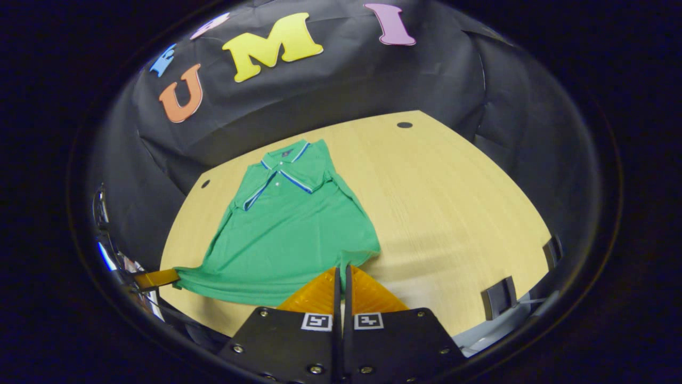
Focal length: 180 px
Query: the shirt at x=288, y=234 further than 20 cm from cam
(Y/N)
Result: Y.
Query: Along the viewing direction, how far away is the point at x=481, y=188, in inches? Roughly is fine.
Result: 11
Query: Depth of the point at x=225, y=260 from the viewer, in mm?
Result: 282
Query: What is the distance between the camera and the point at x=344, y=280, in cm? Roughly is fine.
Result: 12
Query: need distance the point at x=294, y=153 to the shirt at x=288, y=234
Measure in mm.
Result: 327
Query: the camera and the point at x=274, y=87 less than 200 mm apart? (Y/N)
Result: N.
